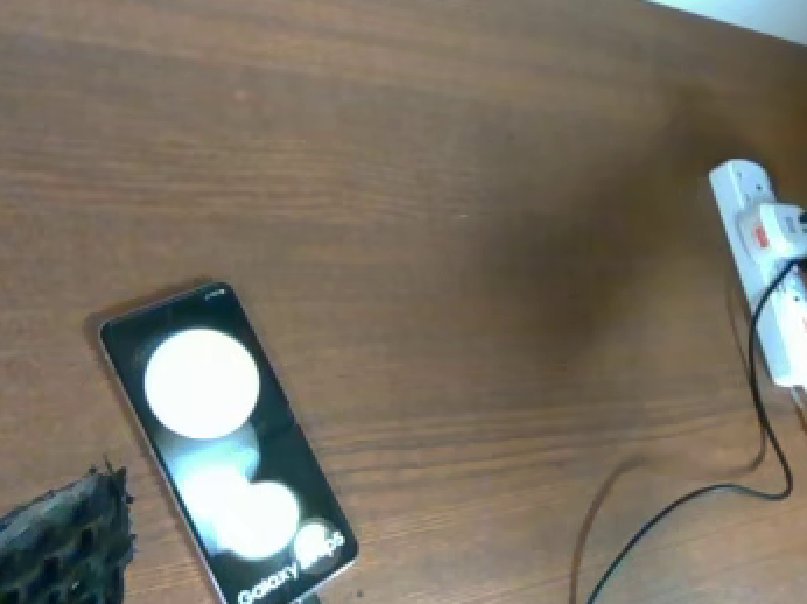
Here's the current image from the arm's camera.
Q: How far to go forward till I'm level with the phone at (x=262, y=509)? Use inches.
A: 8.4
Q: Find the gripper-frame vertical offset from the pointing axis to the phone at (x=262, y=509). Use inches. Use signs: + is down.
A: 8.1
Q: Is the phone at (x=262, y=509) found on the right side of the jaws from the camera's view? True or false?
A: false
